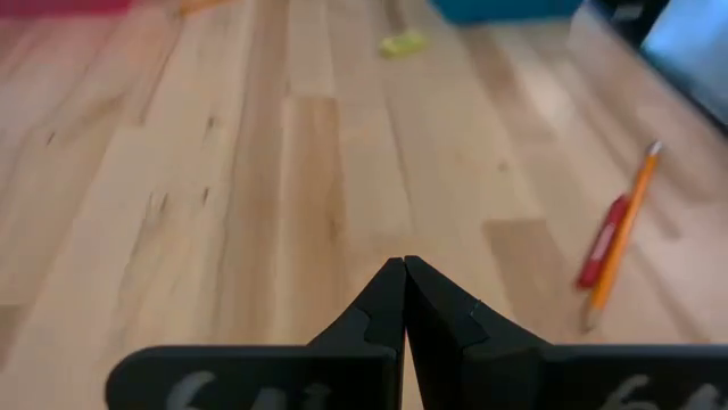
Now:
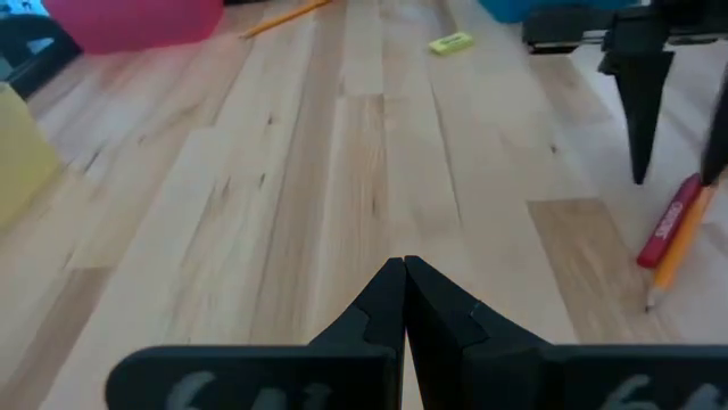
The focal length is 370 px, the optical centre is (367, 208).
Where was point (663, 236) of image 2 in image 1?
[598, 258]
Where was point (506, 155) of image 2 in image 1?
[460, 172]
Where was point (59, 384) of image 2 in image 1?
out of view
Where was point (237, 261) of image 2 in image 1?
[183, 292]
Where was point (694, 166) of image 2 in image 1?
[622, 187]
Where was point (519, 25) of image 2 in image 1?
[470, 29]
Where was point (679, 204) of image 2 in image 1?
[611, 226]
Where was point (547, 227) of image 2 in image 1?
[500, 249]
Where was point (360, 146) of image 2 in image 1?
[312, 157]
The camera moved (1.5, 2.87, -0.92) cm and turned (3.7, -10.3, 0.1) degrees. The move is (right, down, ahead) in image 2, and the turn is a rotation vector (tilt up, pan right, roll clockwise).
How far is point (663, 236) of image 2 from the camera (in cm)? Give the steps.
Same point in image 1: (598, 258)
Lens distortion: small
Without the rotation = (598, 258) rotated by (-3.7, 10.3, -0.1) degrees = (707, 291)
Parallax in y = 291 − 236 = 55 px
Pixels from centre = 291 − 208 = 83 px
Depth = (focal length × move down − pixels from centre × move ahead) / parallax = (370 × 2.87 − 83 × (-0.92)) / 55 = (1061.9 − (-76.36)) / 55 = 1138.26 / 55 = 20.7 cm
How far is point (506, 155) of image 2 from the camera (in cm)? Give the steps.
Same point in image 1: (460, 172)
Lens distortion: small
Without the rotation = (460, 172) rotated by (-3.7, 10.3, -0.1) degrees = (534, 194)
Parallax in y = 194 − 155 = 39 px
Pixels from centre = 194 − 208 = -14 px
Depth = (focal length × move down − pixels from centre × move ahead) / parallax = (370 × 2.87 − (-14) × (-0.92)) / 39 = (1061.9 − 12.88) / 39 = 1049.02 / 39 = 26.9 cm
